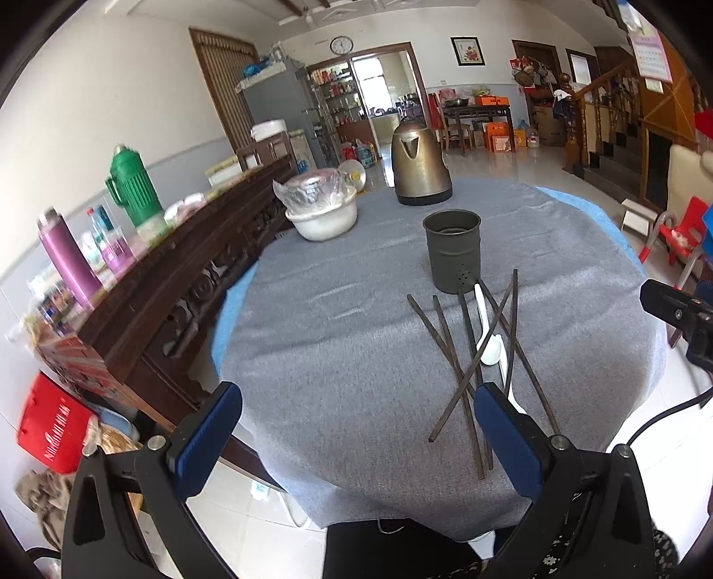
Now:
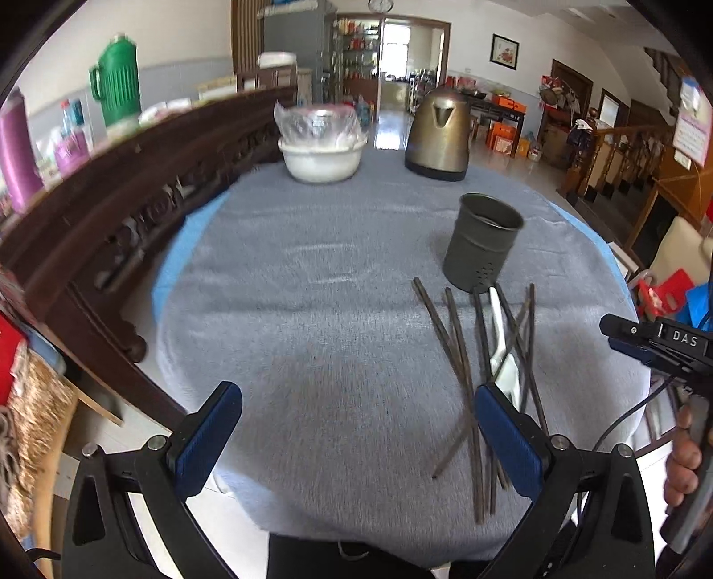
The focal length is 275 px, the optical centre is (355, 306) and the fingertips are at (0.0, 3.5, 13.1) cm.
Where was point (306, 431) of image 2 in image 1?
[334, 424]
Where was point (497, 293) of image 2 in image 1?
[480, 288]
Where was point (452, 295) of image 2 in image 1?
[438, 300]
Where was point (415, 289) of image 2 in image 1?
[409, 304]
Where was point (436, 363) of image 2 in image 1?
[431, 356]
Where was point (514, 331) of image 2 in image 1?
[497, 314]
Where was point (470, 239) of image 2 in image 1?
[441, 252]
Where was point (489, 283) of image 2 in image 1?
[471, 281]
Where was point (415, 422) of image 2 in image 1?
[416, 404]
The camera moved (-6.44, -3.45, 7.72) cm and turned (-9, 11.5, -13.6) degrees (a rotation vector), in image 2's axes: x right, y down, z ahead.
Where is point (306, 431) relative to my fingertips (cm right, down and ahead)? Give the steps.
Match in image 1: (334, 424)
Lens distortion: small
Without the rotation = (334, 424) rotated by (9, -11.5, 13.6) degrees = (257, 365)
Disparity in y = 365 - 431 = -66 px
Pixels from centre = 365 - 306 = 59 px
Depth = (focal length × move down - pixels from centre × move ahead) / disparity = (275 × (-3.45) - 59 × 7.72) / (-66) = (-948.75 - 455.48) / (-66) = -1404.23 / (-66) = 21.3 cm
Right of the camera ≈ -4.1 cm
Down from the camera ≈ 10.7 cm
Offset = (right, down, depth) - fingertips = (-4.1, 10.7, 21.3) - (0.0, 3.5, 13.1) = (-4.1, 7.2, 8.2) cm
Is that point where the fingertips would close? no
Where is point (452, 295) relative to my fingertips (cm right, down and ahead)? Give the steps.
Match in image 1: (438, 300)
Lens distortion: small
Without the rotation = (438, 300) rotated by (9, -11.5, 13.6) degrees = (386, 270)
Disparity in x = 386 - 452 = -66 px
Pixels from centre = 386 - 355 = 31 px
Depth = (focal length × move right - pixels from centre × move ahead) / disparity = (275 × (-6.44) - 31 × 7.72) / (-66) = (-1771 - 239.32) / (-66) = -2010.32 / (-66) = 30.5 cm
Right of the camera ≈ 11.2 cm
Down from the camera ≈ -1.2 cm
Offset = (right, down, depth) - fingertips = (11.2, -1.2, 30.5) - (0.0, 3.5, 13.1) = (11.2, -4.7, 17.4) cm
Is that point where the fingertips would close? no
